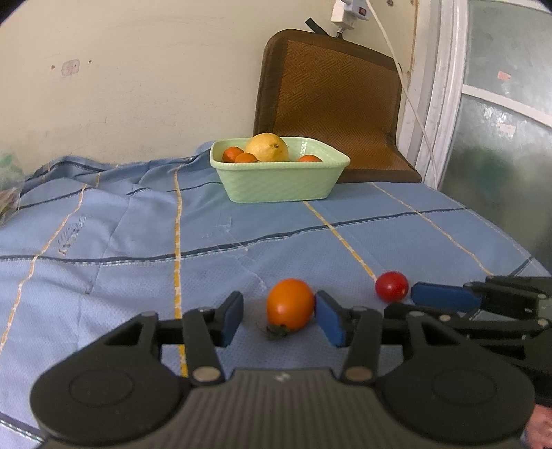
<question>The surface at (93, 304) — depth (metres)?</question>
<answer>Its depth is about 0.143 m.</answer>
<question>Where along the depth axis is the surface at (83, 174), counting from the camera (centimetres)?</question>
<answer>Around 33.6 cm.</answer>
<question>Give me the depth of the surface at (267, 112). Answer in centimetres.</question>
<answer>It's roughly 42.9 cm from the lens.</answer>
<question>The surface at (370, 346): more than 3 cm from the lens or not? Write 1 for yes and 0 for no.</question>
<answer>1</answer>
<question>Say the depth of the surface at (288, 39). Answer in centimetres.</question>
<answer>About 35.4 cm from the camera.</answer>
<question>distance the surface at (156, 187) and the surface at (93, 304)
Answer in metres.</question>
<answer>The distance is about 0.234 m.</answer>
